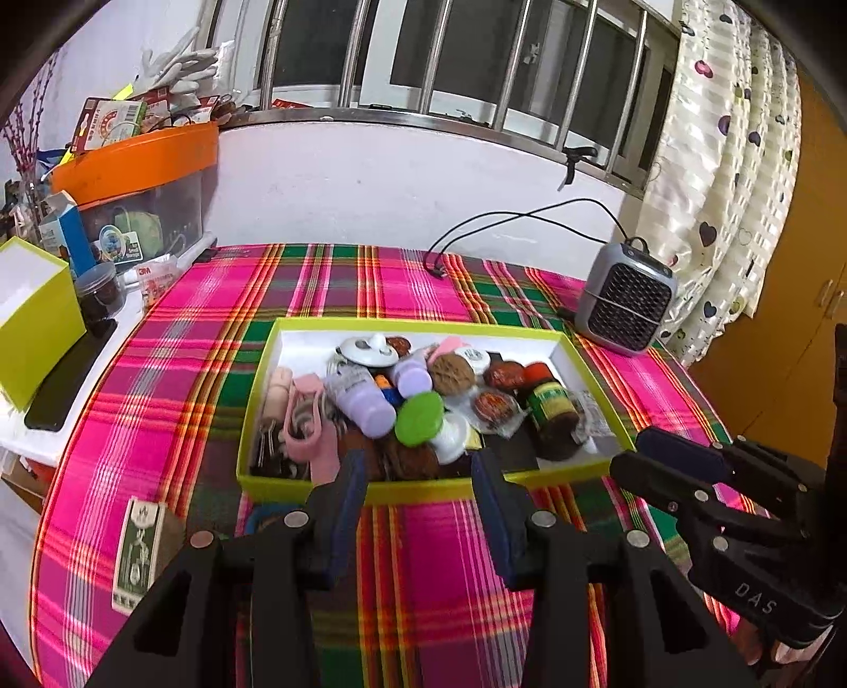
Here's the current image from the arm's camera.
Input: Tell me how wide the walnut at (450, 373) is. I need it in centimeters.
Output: It measures about 2.7 cm.
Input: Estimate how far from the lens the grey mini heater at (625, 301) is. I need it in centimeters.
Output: 32.8 cm.
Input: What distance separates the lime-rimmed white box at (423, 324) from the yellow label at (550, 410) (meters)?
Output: I'd say 0.133 m.
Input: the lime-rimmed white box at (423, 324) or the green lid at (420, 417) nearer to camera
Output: The green lid is nearer the lens.
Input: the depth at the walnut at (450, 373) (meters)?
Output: Looks like 0.207 m.
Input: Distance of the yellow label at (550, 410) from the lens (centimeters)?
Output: The camera is 20.9 cm from the yellow label at (550, 410).
